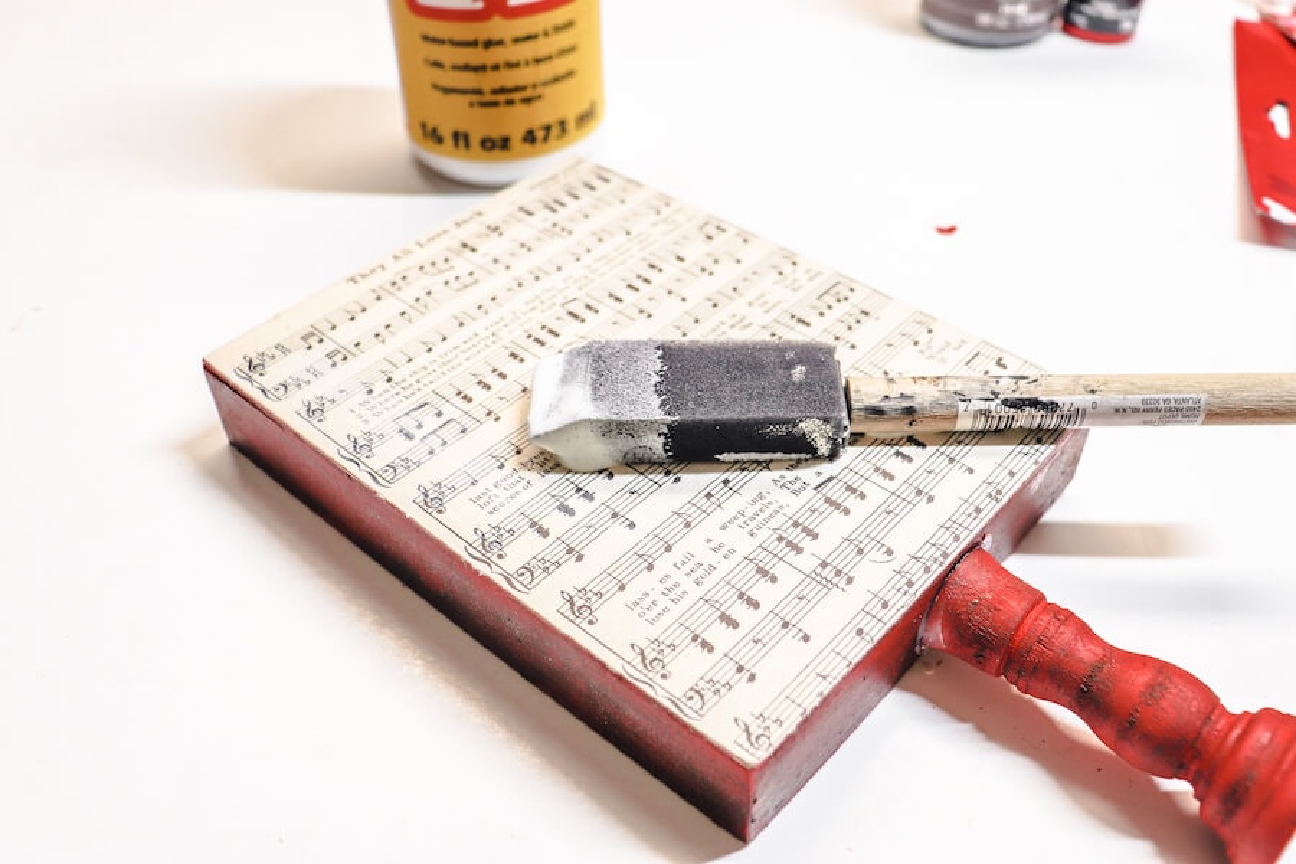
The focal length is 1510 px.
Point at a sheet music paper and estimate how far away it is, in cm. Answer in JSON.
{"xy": [663, 530], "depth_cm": 35.1}
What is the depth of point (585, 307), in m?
0.416
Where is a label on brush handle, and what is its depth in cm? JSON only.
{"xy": [1080, 411], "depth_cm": 36.5}
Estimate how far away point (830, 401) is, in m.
0.362
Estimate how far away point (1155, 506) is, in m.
0.397
